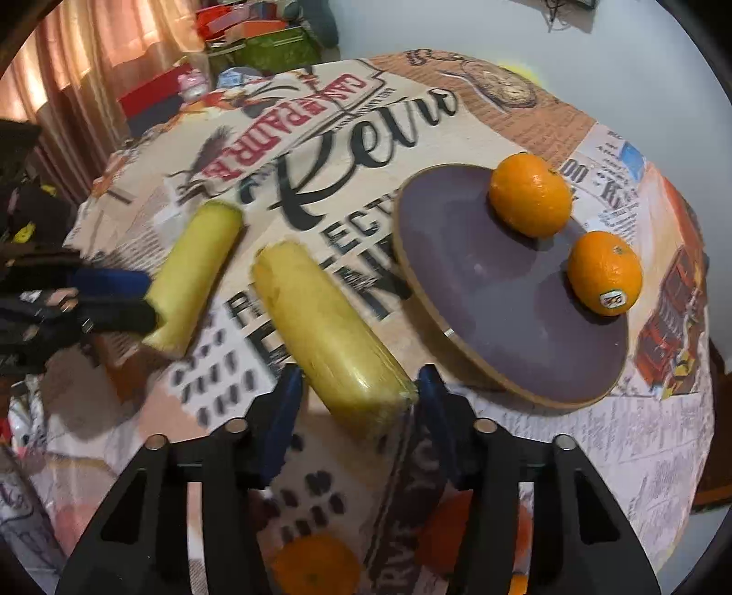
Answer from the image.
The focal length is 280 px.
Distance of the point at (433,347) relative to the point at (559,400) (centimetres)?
Somewhere around 7.4 centimetres.
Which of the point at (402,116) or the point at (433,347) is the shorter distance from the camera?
It looks like the point at (433,347) is nearer.
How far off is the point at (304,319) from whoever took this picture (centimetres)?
About 12.1 centimetres.
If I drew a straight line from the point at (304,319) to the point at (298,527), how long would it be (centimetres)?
Straight line: 9.7 centimetres.
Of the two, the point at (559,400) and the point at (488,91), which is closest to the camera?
I'd say the point at (559,400).
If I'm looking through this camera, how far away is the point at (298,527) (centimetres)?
I'd say 9.6 centimetres.
